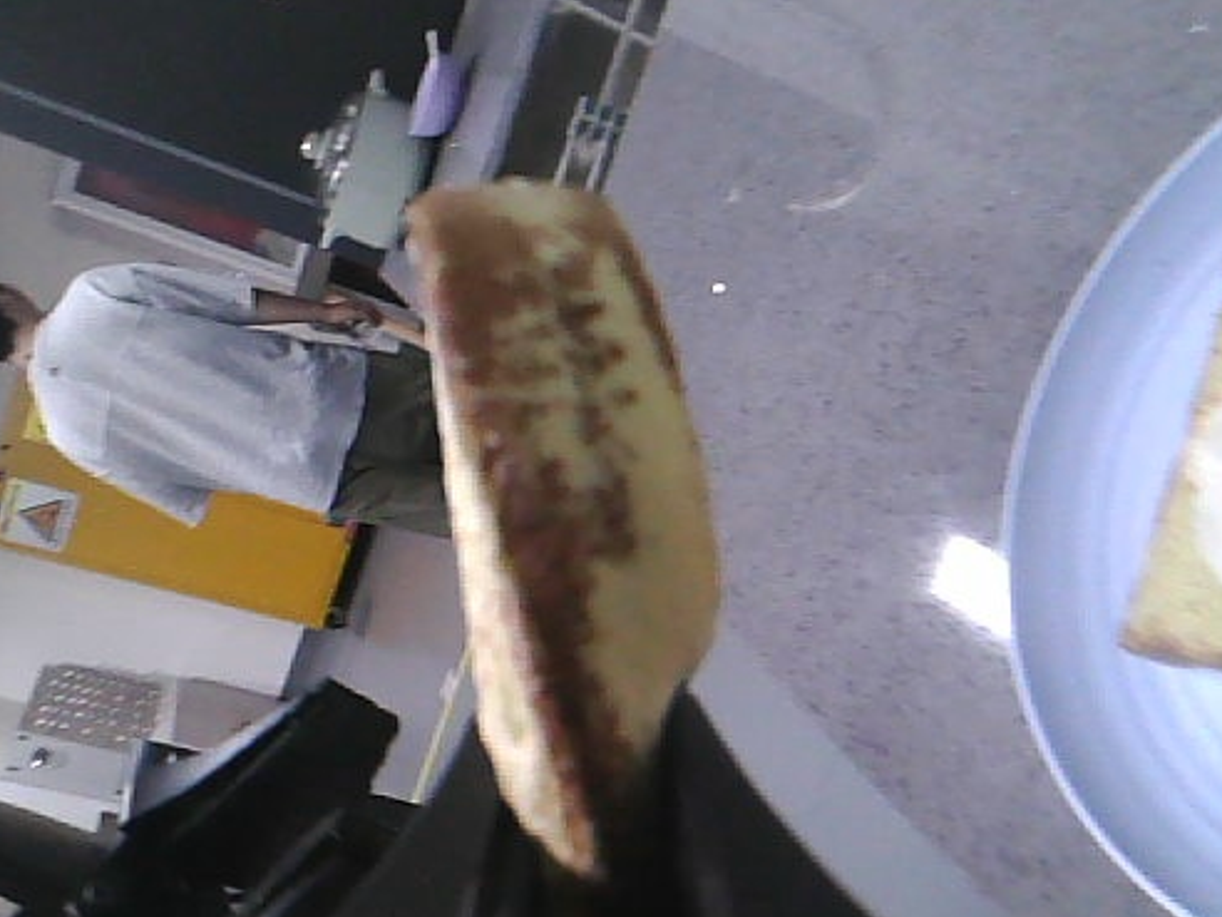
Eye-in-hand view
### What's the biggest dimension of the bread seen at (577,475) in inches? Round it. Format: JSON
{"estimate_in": 2}

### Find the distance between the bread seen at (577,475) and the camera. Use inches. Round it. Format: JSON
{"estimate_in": 4}

